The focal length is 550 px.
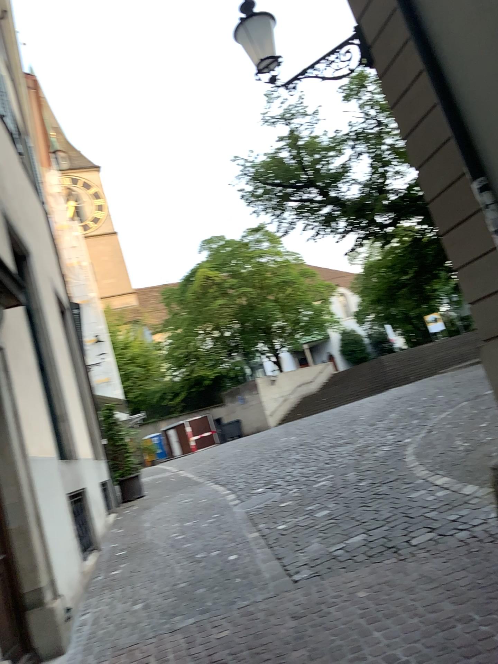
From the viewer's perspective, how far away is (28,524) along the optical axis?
14.4 feet

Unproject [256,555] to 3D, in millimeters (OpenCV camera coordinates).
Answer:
(62, 2025, 4980)

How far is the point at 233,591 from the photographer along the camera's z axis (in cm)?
438

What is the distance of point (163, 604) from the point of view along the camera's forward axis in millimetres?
4453

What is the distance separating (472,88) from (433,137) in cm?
65

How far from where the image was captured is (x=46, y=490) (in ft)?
15.5

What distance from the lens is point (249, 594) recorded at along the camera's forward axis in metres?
4.26

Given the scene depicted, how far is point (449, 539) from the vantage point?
13.9 feet

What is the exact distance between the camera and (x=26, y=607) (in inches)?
165

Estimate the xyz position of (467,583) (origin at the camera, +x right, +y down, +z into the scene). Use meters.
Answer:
(1.35, 1.58, 3.44)

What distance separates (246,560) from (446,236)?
332 centimetres

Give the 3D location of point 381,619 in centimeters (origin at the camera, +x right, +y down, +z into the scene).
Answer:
(78, 171, 327)

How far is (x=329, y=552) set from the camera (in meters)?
4.67

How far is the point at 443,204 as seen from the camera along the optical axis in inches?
181
